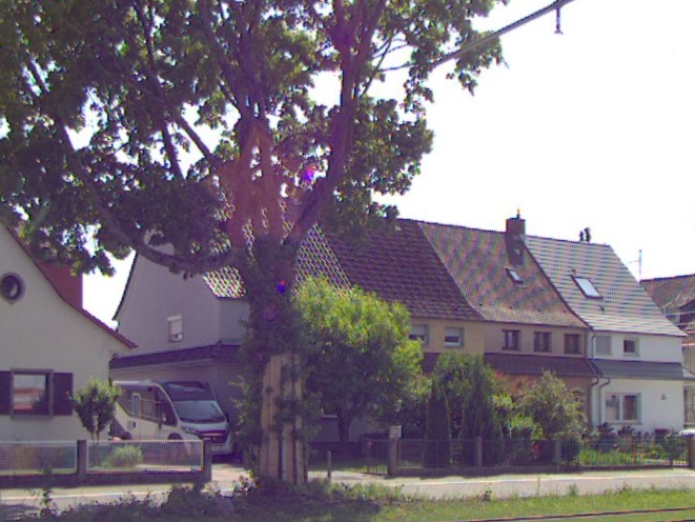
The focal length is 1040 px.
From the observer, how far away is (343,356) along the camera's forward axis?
34260 mm

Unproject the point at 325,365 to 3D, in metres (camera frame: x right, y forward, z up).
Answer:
(-0.76, 34.19, -3.31)

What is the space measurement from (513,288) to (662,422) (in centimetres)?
907

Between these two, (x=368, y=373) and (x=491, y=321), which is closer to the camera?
(x=368, y=373)

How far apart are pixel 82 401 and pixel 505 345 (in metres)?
22.9

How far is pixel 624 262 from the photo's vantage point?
182ft

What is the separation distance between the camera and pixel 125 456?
2816cm

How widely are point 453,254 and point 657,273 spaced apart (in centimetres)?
2074

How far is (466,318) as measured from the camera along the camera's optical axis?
44.5 m

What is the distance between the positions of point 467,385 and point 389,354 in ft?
13.3

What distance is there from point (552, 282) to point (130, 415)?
23.1 m

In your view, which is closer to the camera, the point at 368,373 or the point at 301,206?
the point at 301,206

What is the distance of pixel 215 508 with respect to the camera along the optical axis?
14.6 metres

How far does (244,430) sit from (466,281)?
99.3ft

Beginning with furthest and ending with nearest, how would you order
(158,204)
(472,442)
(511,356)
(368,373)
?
(511,356) > (368,373) > (472,442) > (158,204)

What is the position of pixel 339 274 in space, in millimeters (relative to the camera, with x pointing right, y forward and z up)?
(-409, 42061, -557)

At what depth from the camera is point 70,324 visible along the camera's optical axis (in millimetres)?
29703

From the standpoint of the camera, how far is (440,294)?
45055 mm

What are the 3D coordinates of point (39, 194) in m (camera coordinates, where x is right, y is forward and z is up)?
(-5.10, 16.94, 1.06)

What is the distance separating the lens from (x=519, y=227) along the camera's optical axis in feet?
174

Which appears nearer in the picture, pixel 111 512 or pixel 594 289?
pixel 111 512

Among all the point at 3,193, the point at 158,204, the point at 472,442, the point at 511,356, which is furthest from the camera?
the point at 511,356

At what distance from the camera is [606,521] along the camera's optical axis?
48.2 ft
